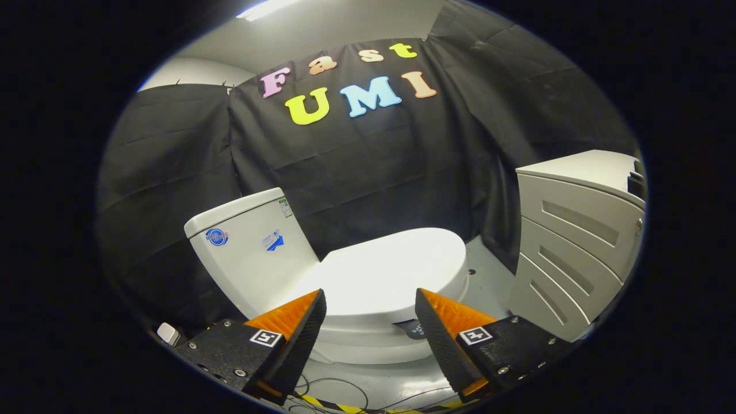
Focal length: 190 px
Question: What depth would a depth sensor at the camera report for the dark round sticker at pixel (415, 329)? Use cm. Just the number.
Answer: 19.4

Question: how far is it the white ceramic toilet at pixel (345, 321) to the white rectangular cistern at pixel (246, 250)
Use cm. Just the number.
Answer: 28.7

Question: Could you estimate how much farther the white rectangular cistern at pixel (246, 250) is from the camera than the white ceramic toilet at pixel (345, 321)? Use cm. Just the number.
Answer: 11.7

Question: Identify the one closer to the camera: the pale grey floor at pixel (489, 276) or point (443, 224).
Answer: pale grey floor at pixel (489, 276)

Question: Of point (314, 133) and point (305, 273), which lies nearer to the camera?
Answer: point (305, 273)

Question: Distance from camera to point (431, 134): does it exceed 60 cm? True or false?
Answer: True.

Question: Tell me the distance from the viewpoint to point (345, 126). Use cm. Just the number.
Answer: 105.5

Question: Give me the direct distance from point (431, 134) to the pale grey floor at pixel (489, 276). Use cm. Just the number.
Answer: 100.6

